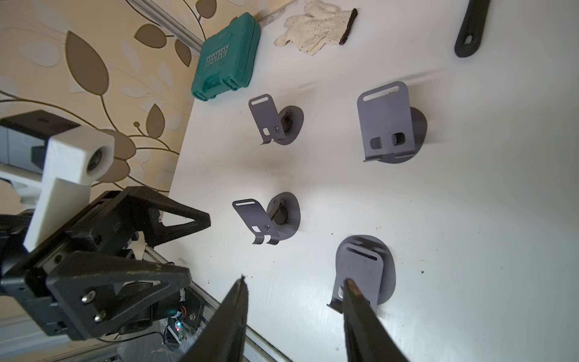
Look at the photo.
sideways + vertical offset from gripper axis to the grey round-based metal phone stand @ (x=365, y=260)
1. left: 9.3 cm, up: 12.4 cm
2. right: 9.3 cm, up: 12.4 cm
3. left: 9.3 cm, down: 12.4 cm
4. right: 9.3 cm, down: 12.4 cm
4
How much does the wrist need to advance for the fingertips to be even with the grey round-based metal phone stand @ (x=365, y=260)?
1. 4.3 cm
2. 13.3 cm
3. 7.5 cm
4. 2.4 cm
2
